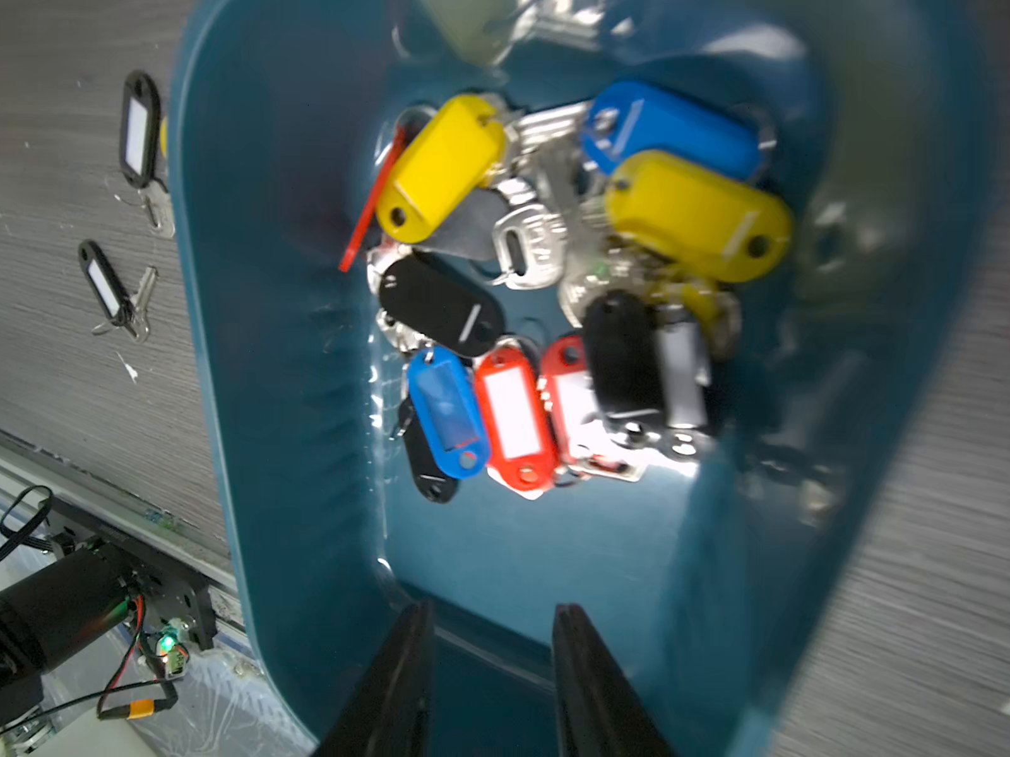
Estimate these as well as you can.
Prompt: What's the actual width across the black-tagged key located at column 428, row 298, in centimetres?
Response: 2.1cm.

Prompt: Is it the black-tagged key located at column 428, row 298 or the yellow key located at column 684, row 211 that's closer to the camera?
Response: The yellow key.

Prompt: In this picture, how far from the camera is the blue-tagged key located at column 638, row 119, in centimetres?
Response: 9.9cm.

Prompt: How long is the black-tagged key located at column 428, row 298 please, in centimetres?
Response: 4.3cm.

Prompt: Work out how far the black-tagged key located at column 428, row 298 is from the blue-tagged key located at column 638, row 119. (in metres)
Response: 0.077m.

